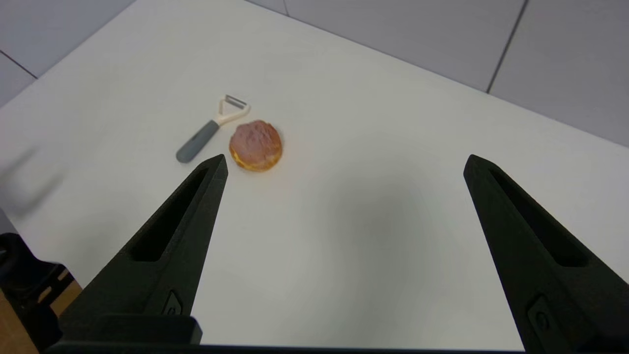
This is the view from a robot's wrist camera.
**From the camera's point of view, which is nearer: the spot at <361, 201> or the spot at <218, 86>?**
The spot at <361, 201>.

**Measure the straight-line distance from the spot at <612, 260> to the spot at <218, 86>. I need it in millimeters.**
651 mm.

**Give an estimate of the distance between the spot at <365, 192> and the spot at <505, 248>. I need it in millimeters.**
364 mm.

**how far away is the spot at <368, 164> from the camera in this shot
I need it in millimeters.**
484 mm.

